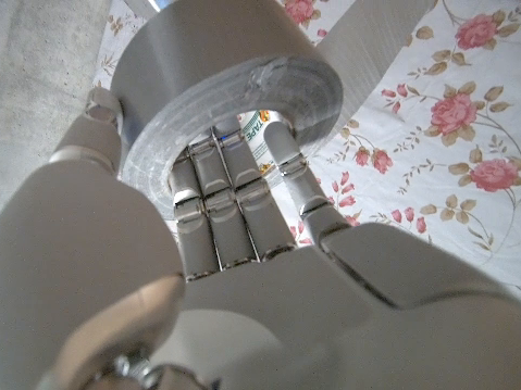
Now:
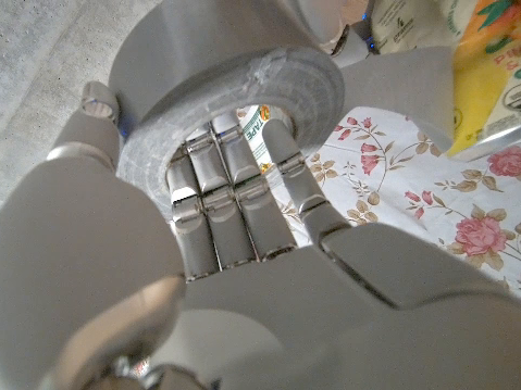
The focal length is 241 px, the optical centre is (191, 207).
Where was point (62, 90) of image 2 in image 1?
[30, 81]
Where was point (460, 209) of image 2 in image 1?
[434, 94]
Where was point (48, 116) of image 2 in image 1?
[24, 112]
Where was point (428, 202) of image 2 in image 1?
[403, 96]
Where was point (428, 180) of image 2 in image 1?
[401, 75]
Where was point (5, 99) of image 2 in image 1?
out of view
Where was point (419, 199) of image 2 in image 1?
[395, 95]
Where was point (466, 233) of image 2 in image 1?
[440, 116]
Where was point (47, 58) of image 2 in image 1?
[5, 51]
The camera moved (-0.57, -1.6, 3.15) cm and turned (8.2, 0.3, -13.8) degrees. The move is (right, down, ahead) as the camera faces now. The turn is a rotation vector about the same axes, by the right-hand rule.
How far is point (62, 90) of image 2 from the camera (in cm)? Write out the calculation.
Match in image 1: (30, 81)
Lens distortion: small, but non-square pixels can throw off triangulation
Depth ≈ 81.3 cm
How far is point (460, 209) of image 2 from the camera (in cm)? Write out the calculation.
Match in image 1: (434, 94)
Lens distortion: small, but non-square pixels can throw off triangulation
Depth ≈ 38.8 cm
